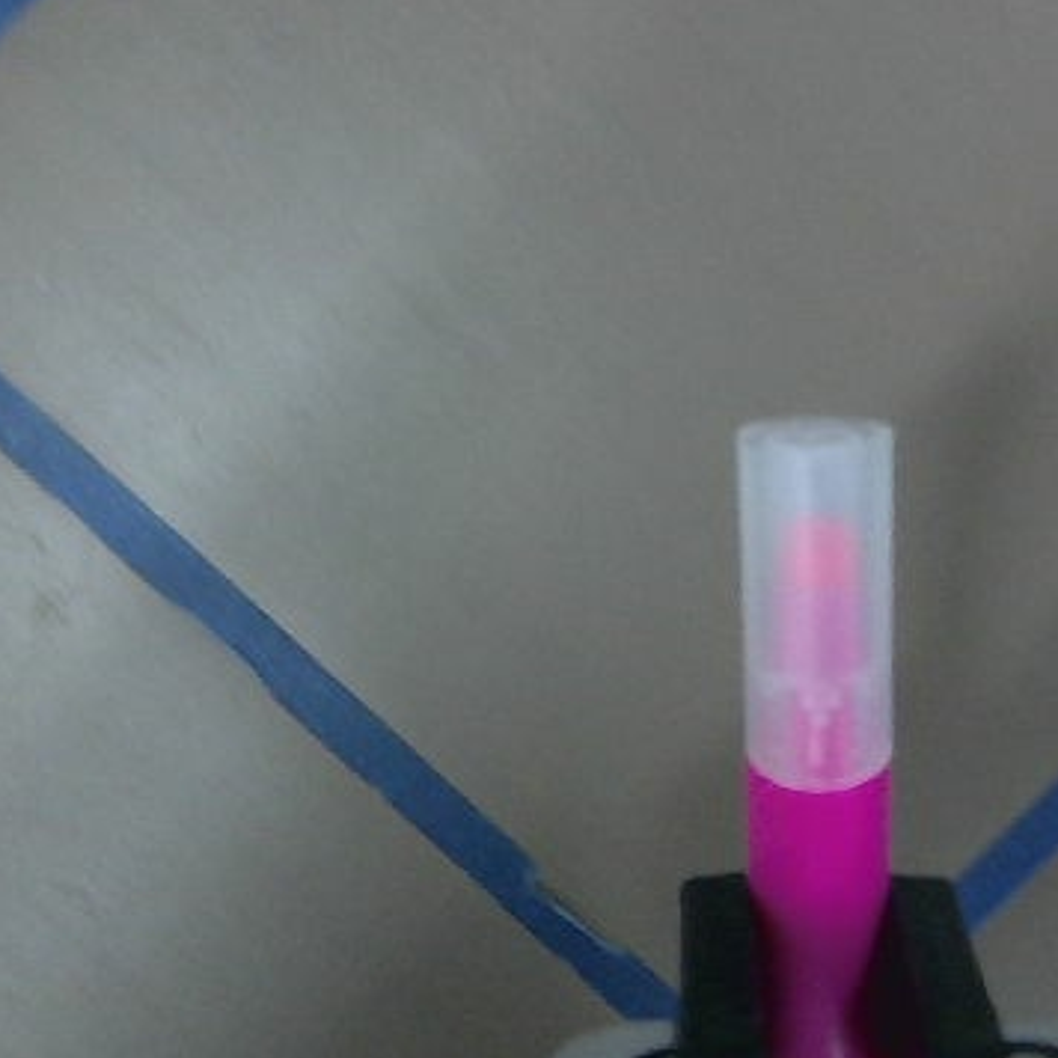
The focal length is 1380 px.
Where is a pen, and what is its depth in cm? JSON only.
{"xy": [815, 476], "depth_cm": 14.8}
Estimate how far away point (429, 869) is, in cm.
25.1
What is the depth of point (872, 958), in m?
0.144
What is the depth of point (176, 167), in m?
0.239
